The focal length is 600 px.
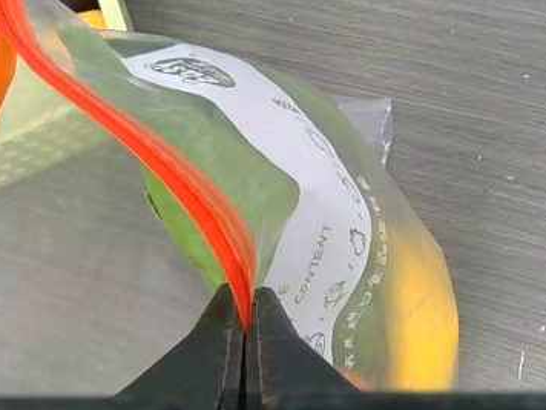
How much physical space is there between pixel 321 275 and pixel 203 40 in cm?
28.7

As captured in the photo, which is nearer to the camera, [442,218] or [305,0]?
[442,218]

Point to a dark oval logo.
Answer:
(189, 71)

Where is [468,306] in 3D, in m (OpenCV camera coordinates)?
(0.118, 0.061, 0.364)

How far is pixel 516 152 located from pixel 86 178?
283mm

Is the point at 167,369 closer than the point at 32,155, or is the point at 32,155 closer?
the point at 167,369

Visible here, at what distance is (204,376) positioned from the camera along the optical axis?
88 millimetres

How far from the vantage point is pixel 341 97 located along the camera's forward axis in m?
0.40

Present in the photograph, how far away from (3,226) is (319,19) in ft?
0.87

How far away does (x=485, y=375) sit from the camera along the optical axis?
0.36 m

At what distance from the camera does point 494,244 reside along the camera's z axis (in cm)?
36.6

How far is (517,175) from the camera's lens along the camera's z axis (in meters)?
0.37

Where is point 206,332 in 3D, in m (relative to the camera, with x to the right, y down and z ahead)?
(-0.012, 0.023, 0.110)

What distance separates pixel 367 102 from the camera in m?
0.39

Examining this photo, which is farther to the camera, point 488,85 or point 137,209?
point 137,209

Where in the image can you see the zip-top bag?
[217, 181]

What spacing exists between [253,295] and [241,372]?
0.124ft

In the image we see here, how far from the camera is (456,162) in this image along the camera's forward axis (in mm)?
378

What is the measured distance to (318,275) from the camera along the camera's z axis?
172mm

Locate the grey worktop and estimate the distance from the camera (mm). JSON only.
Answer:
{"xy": [508, 5], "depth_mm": 387}
